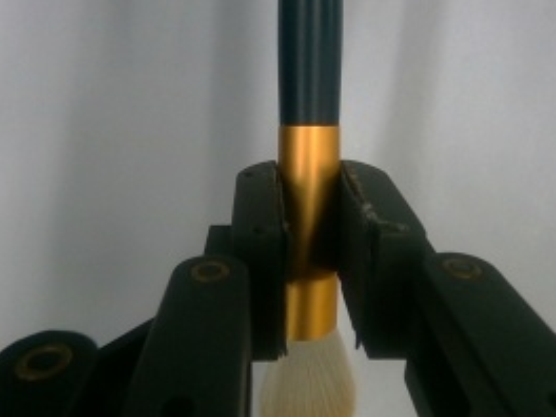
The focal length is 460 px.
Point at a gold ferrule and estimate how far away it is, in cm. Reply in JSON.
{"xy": [308, 142], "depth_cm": 8.5}
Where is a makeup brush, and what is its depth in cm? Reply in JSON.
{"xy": [308, 390], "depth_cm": 9.6}
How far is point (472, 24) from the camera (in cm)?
15.4
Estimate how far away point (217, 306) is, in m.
0.07
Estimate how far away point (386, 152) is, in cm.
15.9
